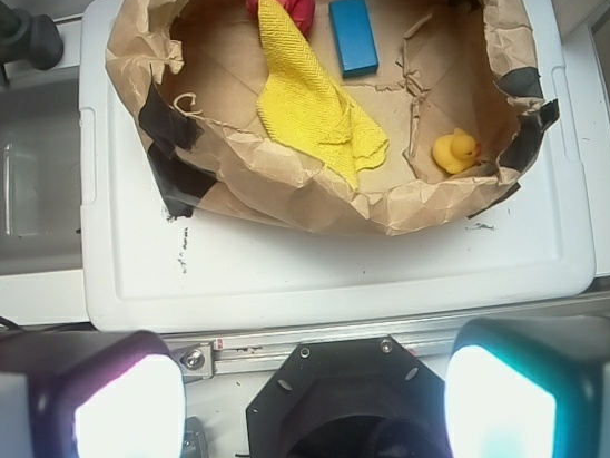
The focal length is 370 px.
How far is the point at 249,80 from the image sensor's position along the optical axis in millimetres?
297

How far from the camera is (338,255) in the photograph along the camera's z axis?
30.6cm

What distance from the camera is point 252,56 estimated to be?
0.299 metres

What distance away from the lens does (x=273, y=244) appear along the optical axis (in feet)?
1.007
